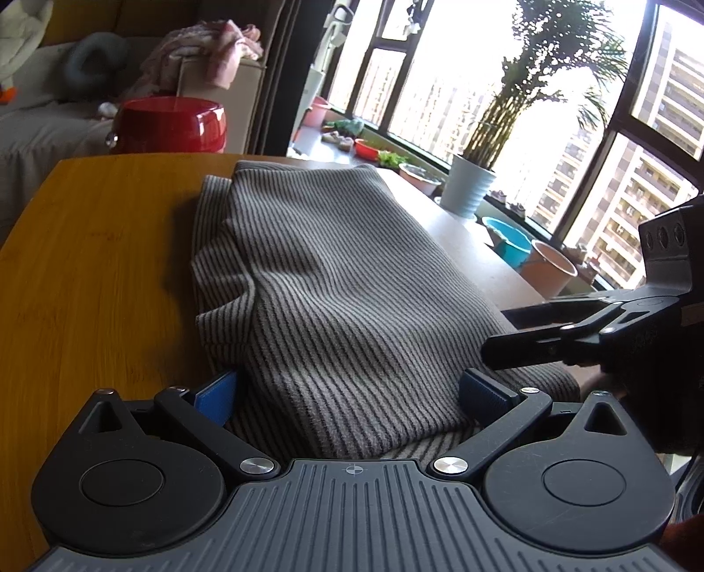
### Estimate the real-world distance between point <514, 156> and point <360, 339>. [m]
2.260 m.

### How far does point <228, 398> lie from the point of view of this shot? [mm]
120 mm.

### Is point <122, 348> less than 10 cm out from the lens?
Nope.

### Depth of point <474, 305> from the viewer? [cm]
20.1 cm.

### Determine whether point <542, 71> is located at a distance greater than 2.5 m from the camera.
Nope.

